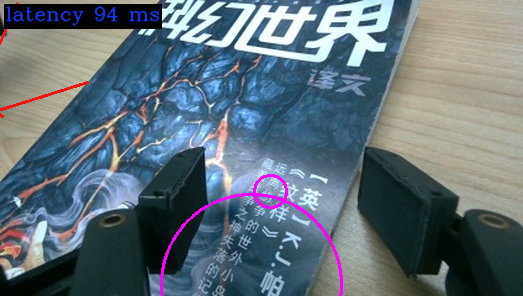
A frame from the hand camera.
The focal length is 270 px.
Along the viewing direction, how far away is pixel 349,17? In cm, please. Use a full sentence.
In this image, the depth of pixel 349,17 is roughly 14.1 centimetres.
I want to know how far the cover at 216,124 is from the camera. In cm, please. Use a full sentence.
The camera sees the cover at 216,124 at a depth of 13.5 centimetres.
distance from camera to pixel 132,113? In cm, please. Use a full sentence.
From where the picture was taken, pixel 132,113 is about 15.5 centimetres away.
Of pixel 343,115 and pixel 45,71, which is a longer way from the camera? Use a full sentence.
Between pixel 343,115 and pixel 45,71, the more distant from the lens is pixel 45,71.
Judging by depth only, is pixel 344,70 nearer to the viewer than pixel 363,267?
no
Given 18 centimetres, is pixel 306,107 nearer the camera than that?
yes
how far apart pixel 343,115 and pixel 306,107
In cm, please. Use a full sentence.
The segment joining pixel 343,115 and pixel 306,107 has a length of 1.7 centimetres.
